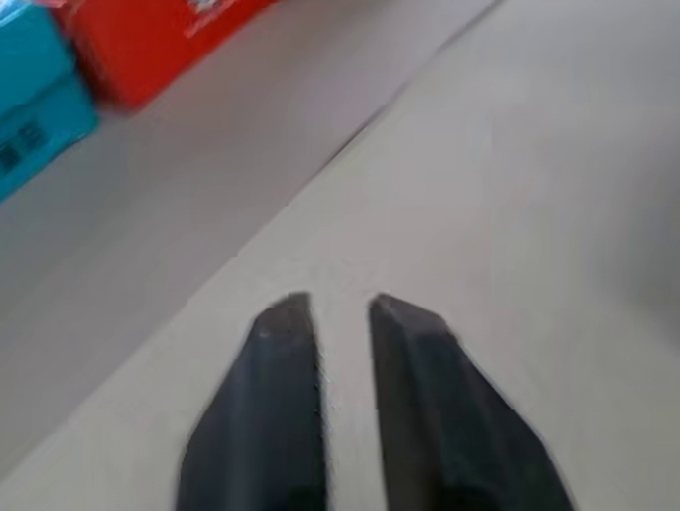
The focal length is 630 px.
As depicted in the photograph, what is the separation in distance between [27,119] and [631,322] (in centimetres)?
31.0

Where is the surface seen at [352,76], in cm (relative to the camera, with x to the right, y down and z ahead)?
(0.6, -9.6, 34.4)

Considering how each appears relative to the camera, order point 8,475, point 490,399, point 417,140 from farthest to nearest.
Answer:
1. point 417,140
2. point 8,475
3. point 490,399

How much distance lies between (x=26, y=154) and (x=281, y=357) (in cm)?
33.0

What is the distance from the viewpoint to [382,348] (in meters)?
0.087

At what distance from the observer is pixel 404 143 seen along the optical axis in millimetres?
297

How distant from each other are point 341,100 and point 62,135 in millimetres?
166

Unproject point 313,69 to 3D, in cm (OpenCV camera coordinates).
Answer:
(-1.6, -10.5, 35.8)

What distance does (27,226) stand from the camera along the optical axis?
0.327 m

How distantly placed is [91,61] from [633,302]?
0.309 m

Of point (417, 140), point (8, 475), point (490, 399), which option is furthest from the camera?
point (417, 140)

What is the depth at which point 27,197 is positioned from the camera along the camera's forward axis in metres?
0.344

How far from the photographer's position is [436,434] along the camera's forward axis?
67mm

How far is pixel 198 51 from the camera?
39.9 centimetres

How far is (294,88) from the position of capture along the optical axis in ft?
1.151

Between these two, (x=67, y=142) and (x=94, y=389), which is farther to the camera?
(x=67, y=142)

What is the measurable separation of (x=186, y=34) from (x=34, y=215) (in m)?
0.147

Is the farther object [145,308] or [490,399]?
[145,308]

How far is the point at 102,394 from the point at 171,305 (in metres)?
0.047

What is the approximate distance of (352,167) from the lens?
294 mm

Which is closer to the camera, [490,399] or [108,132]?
[490,399]

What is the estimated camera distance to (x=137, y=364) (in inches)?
9.64

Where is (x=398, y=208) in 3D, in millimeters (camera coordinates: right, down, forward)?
(24, -20, 268)
